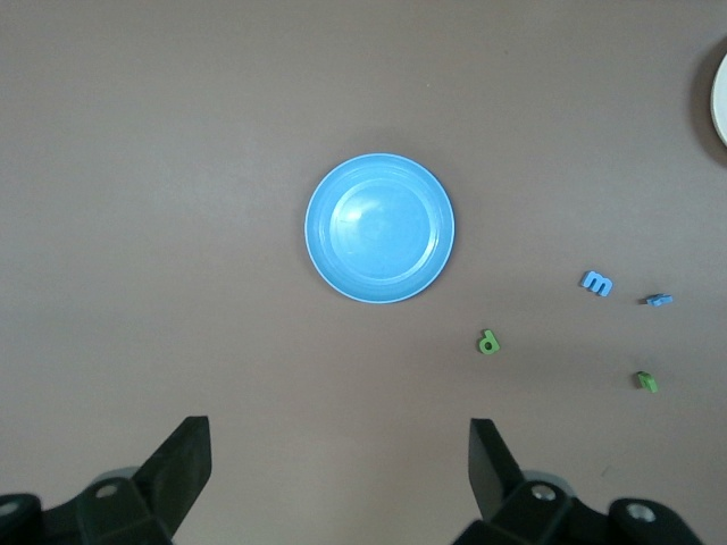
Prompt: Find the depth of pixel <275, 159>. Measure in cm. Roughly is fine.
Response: 61 cm

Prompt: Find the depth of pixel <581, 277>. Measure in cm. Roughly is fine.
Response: 61 cm

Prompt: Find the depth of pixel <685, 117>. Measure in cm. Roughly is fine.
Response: 58 cm

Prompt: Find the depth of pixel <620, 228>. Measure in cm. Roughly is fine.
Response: 60 cm

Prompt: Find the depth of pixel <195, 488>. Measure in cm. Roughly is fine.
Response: 14 cm

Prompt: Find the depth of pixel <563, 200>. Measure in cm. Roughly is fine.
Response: 60 cm

